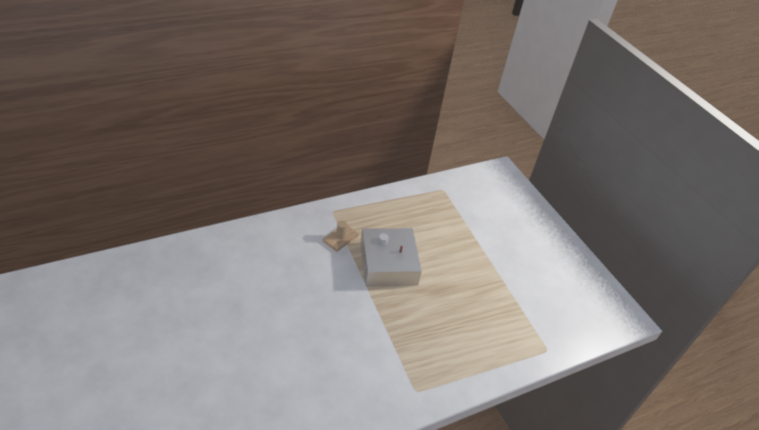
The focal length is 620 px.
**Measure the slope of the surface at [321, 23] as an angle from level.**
90 deg

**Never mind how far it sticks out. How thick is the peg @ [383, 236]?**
1.7 cm

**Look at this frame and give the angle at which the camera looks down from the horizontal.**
45 deg

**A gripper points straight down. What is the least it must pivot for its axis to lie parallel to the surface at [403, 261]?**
90 deg

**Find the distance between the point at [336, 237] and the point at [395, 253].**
12.6 cm

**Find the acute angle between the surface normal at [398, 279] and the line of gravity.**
90 deg

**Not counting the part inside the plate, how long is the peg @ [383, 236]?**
1.2 cm

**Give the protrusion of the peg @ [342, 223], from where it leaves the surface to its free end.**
3.3 cm

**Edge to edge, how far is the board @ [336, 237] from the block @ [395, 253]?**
1.5 cm

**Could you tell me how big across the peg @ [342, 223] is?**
1.9 cm

